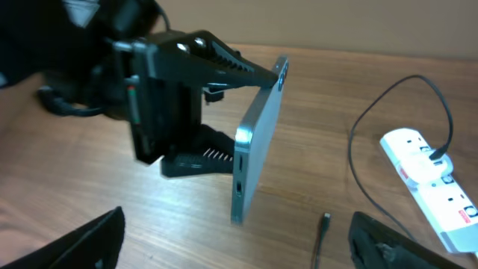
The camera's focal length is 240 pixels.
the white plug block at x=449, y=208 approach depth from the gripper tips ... 0.220m.
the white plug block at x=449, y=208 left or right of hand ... Right.
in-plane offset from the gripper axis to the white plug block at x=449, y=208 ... 0.326m right, then 0.188m down.
